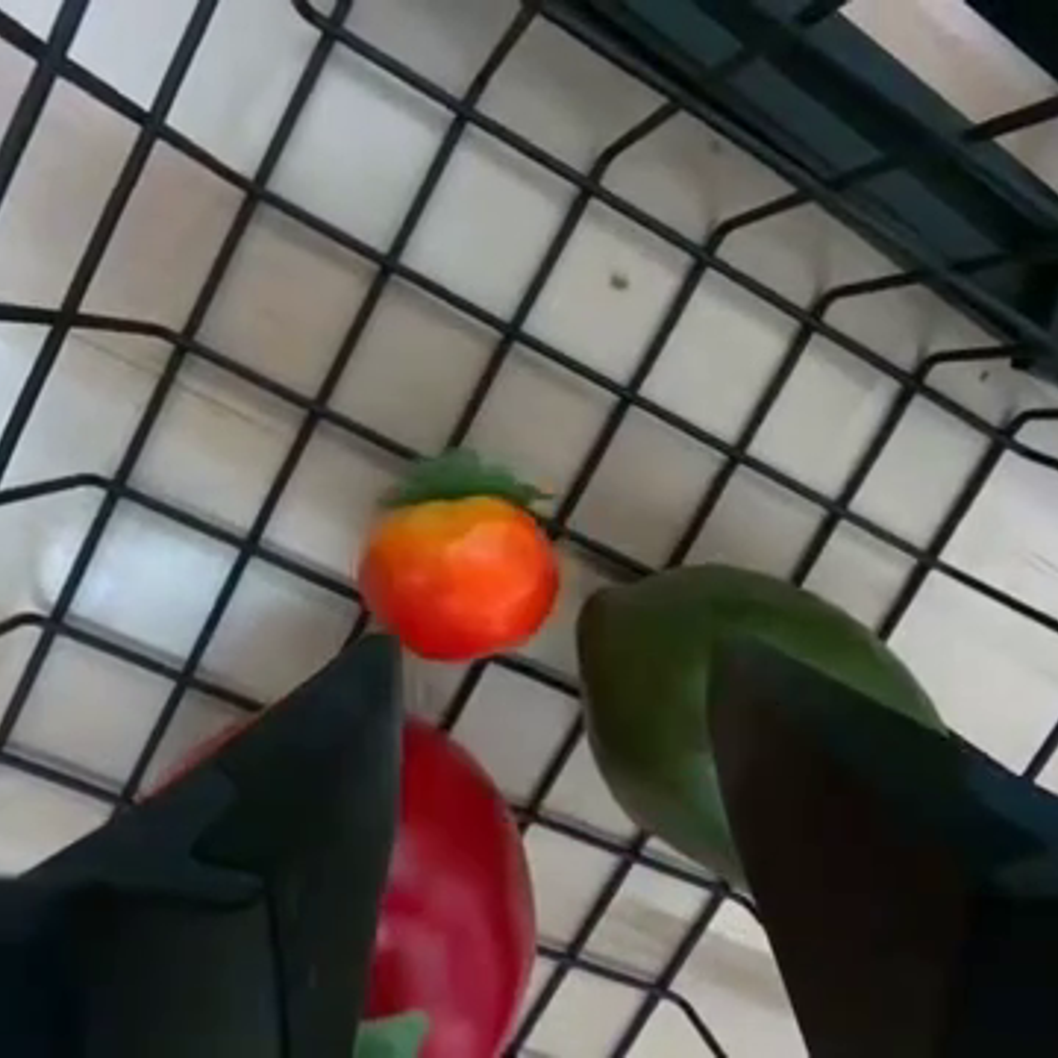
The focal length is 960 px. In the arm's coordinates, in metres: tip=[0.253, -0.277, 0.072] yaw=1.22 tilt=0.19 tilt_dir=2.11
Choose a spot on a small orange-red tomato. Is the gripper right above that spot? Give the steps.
Small orange-red tomato: at (456, 568)
Going straight down, the gripper lands at: (516, 576)
Gap right in the image ≈ -0.009 m
Gap up in the image ≈ 0.002 m
Image right, in the arm's axes = (cos(yaw), sin(yaw)) = (cos(1.22), sin(1.22)) = (0.344, 0.939)
Image up, in the arm's axes = (-sin(yaw), cos(yaw)) = (-0.939, 0.344)
Move = gap right · image right + gap up · image up = -0.009 · (0.344, 0.939) + 0.002 · (-0.939, 0.344) = (-0.005, -0.008) m
Target = tip + move = (0.253, -0.277) + (-0.005, -0.008) = (0.248, -0.285) m
Length of the move = √((-0.005)² + (-0.008)²) = 0.009 m
Lined up (within 0.02 m)? 0.009 < 0.02, so yes
